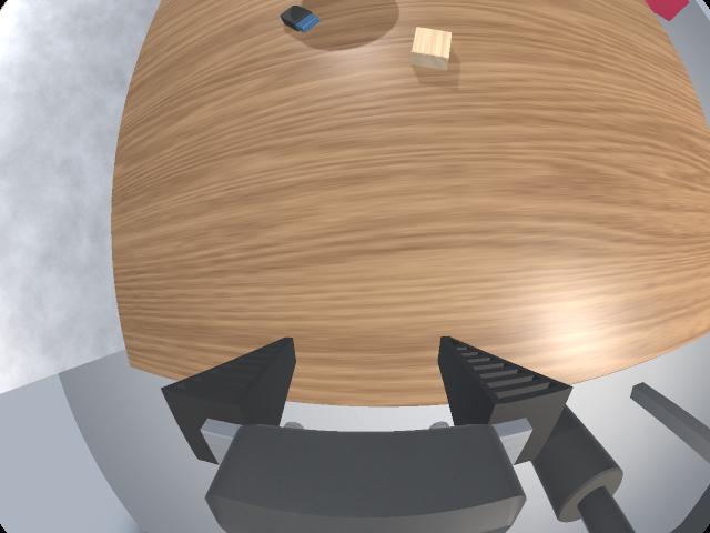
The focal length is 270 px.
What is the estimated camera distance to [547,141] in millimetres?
153

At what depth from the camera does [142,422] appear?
142.1cm

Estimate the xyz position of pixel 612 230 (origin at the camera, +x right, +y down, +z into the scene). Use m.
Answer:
(0.203, -0.028, 0.145)

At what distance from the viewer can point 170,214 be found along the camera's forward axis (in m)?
0.218

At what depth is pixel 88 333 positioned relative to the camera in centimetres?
27.4

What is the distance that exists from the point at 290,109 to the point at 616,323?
32.0cm

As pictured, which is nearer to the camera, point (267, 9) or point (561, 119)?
point (561, 119)

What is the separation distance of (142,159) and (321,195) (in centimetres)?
22.9

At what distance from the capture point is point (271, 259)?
0.198 metres

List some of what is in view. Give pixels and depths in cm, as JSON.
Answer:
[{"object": "plug", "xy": [298, 19], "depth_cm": 16.8}, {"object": "block", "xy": [430, 48], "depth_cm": 14.7}]

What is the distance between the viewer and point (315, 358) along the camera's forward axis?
7.76 inches

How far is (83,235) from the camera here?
27.8 cm

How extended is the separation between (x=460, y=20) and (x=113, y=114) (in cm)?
55.7

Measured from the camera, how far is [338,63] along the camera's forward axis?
7.01 inches

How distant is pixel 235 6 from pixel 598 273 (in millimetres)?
453

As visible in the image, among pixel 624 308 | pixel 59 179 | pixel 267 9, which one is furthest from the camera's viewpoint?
pixel 59 179

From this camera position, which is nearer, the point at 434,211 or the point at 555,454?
the point at 434,211

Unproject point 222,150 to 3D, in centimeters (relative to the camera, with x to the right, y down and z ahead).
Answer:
(-11.5, -10.0, 20.2)
